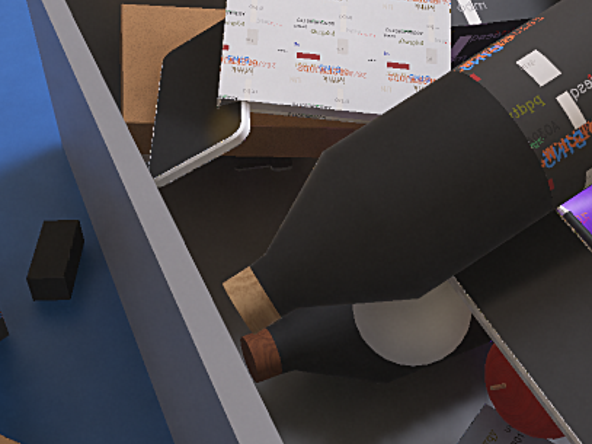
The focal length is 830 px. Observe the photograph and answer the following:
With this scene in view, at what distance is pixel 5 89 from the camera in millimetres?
840

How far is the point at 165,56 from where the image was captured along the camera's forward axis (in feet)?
2.06

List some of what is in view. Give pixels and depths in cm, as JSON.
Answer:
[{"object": "bottle", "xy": [531, 121], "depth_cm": 38.5}]

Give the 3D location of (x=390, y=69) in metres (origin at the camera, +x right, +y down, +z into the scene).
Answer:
(0.060, -0.098, 0.523)

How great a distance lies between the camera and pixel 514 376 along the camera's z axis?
479 mm

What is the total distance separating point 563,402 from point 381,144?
0.15 meters

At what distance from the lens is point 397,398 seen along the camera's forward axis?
56.0 cm

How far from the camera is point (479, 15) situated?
60.1 centimetres

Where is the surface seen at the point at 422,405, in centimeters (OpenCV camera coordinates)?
(8.2, 11.9, 55.6)

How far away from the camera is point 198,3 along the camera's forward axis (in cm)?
72.2

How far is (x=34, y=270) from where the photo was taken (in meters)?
0.62

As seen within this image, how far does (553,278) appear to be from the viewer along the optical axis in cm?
44.7
